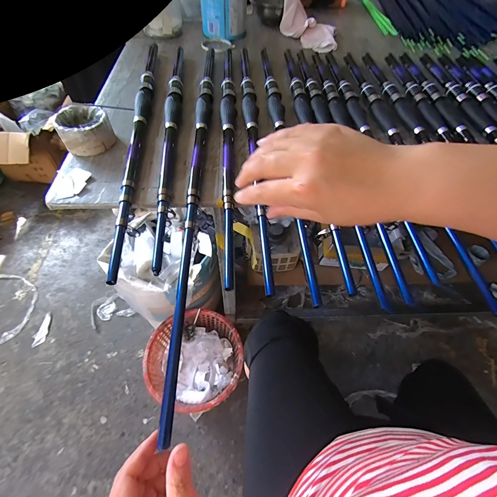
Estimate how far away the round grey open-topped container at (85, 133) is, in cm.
46.7
